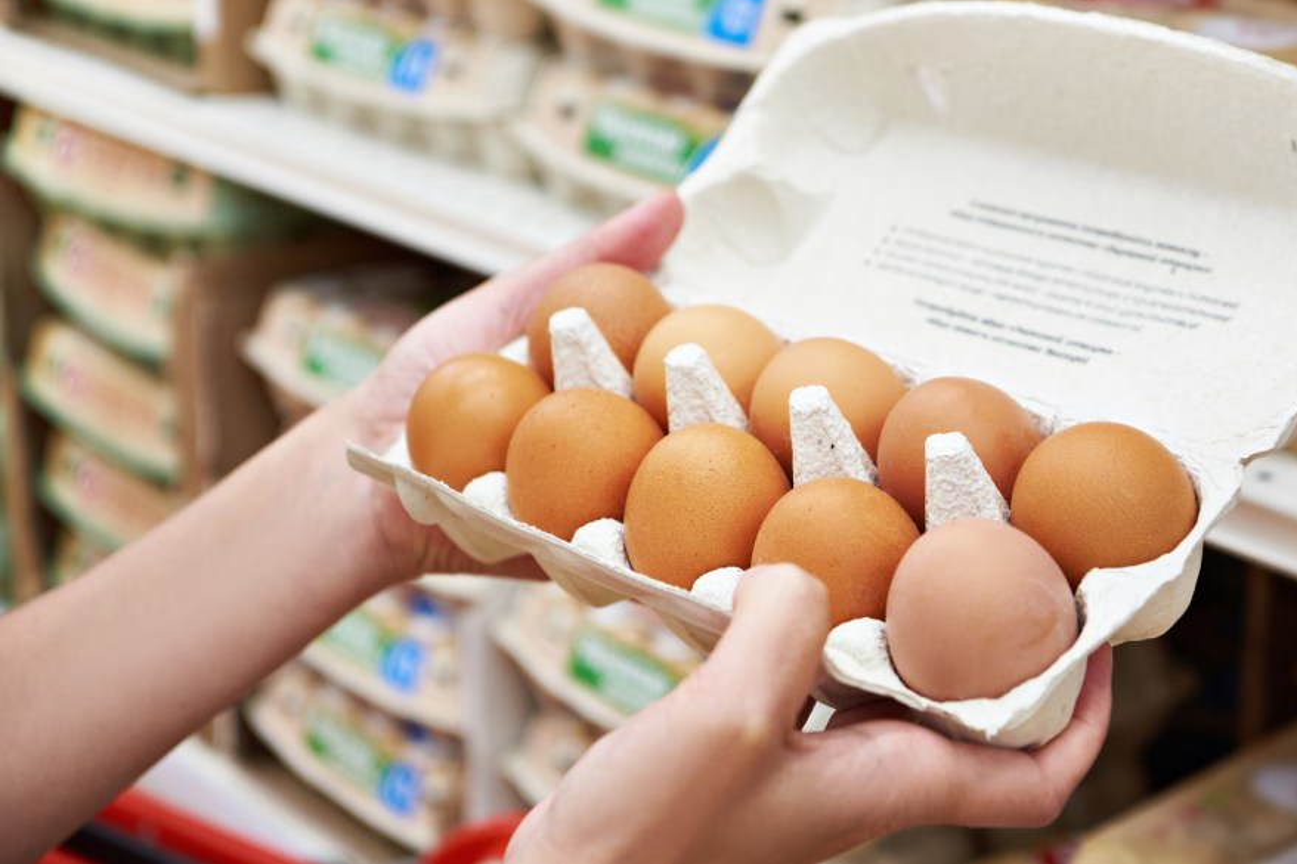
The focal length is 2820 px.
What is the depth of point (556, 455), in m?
0.684
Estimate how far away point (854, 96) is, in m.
0.795
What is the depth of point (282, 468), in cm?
79.2
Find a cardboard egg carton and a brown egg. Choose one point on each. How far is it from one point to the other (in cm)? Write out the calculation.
Cardboard egg carton: pixel (999, 278), depth ≈ 75.1 cm
Brown egg: pixel (977, 612), depth ≈ 61.3 cm
Difference across the image ≈ 7.8 cm
Depth difference = 75.1 - 61.3 = 13.8 cm
Straight-line distance = √(difference across the image² + depth difference²) = √(7.8² + 13.8²) = 15.9 cm
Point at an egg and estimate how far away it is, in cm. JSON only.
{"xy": [1102, 498], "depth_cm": 64.7}
